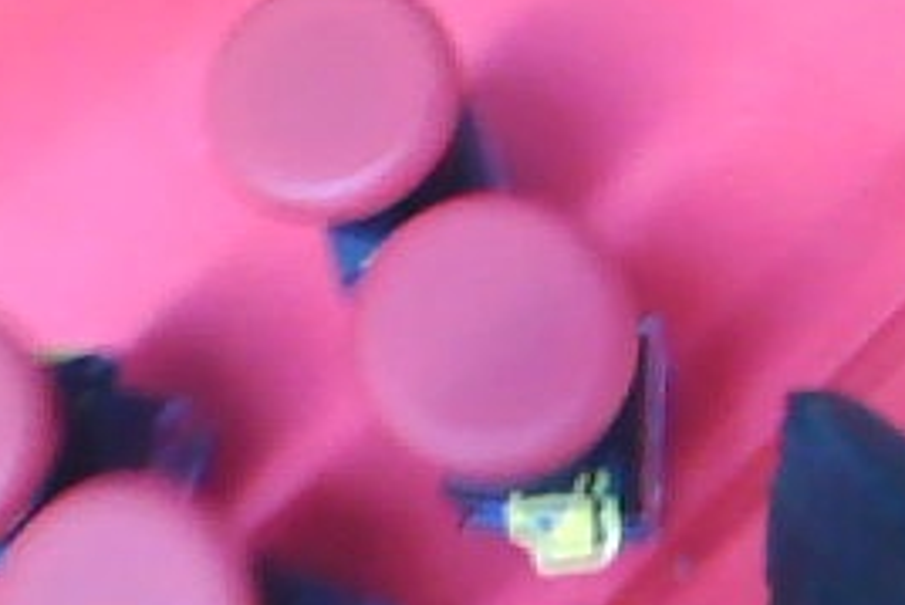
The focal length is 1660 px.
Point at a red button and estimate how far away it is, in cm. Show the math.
Position in the image: (491, 316)
Endpoints: (394, 238), (597, 442)
Apparent size = √((597 - 394)² + (442 - 238)²) = 288 px
Physical size ≈ 3.7 cm
Distance from the camera = focal length · physical size / apparent size = 1660 · 3.7 / 288 = 21.3 cm
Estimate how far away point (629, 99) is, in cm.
30.4
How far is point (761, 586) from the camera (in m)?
0.24
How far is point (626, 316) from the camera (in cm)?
21.6
